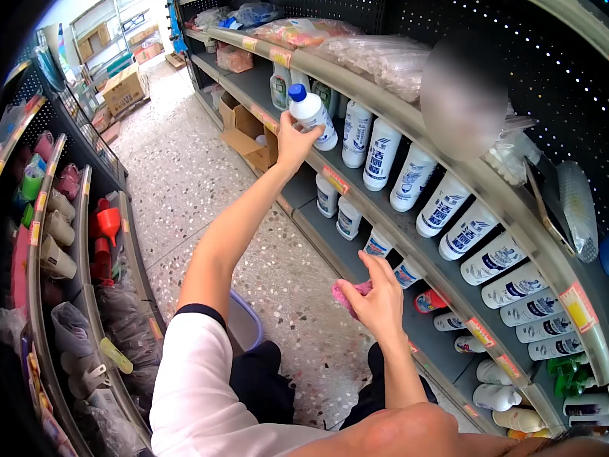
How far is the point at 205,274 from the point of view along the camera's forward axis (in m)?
0.300

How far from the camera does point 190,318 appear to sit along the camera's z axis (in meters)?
0.215

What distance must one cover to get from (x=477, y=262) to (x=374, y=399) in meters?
0.353

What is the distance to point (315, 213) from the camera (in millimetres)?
922

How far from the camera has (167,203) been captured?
114.0 cm

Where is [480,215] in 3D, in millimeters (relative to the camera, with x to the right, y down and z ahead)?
(293, -23, 312)

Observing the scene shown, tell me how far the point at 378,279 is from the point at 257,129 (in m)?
0.834

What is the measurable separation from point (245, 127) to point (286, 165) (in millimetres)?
626

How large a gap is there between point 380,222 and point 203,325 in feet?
1.412

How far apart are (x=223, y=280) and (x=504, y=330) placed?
2.025 feet

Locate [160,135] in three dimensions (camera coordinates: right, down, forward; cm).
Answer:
(-115.2, -71.8, 147.4)

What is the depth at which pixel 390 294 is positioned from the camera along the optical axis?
30.2cm

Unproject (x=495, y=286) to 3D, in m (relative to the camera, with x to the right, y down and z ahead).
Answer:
(0.398, 0.123, 0.358)

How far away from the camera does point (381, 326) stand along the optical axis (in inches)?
11.61

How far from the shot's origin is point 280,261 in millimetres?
967

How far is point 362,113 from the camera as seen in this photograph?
44.2cm

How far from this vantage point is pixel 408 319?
69.6 cm

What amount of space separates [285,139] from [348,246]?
21.11 inches
